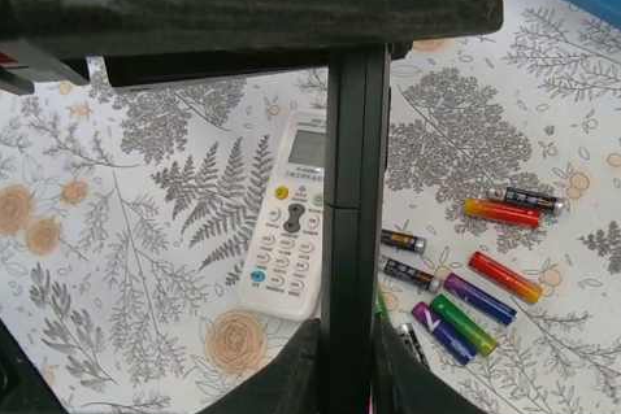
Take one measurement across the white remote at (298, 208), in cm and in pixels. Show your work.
Real span ≈ 12.6 cm
Edges: (272, 314), (322, 115)
Span in pixels = √((322 − 272)² + (314 − 115)²) = 205 px
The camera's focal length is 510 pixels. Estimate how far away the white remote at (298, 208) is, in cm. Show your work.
Depth = focal length × real span / span in pixels = 510 × 12.6 / 205 = 31.3 cm
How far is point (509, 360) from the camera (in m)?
0.283
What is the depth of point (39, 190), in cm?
38.0
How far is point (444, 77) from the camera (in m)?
0.330
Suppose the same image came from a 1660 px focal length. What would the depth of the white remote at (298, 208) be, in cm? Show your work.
Depth = focal length × real span / span in pixels = 1660 × 12.6 / 205 = 102.0 cm
